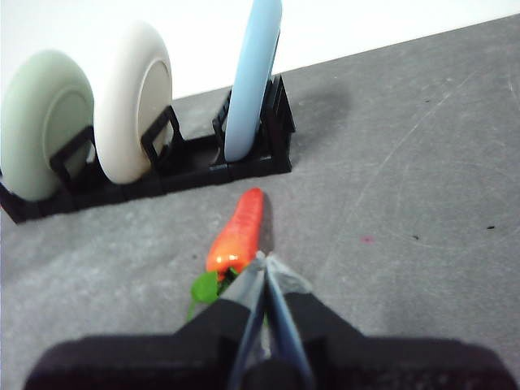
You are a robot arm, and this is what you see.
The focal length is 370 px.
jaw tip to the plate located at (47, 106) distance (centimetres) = 41.1
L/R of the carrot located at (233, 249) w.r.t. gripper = left
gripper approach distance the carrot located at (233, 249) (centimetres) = 13.5
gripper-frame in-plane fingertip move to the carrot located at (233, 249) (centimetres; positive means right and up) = [-2.5, -7.2]
